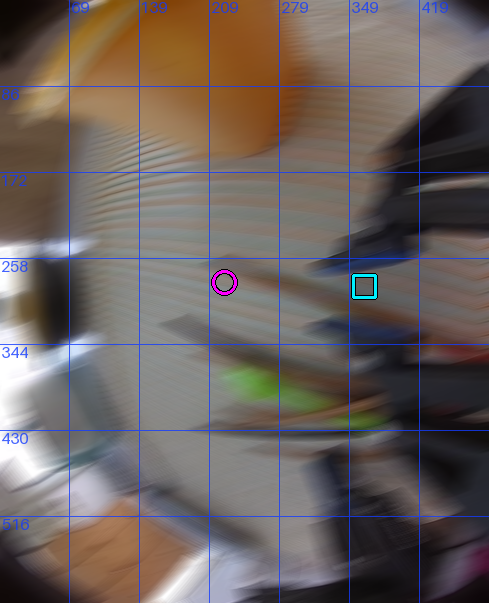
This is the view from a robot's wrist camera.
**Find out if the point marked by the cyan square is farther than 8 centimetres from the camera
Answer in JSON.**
{"value": true}

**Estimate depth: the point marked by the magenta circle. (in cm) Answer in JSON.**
{"value_cm": 17}

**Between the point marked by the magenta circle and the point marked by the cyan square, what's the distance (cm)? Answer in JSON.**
{"value_cm": 10}

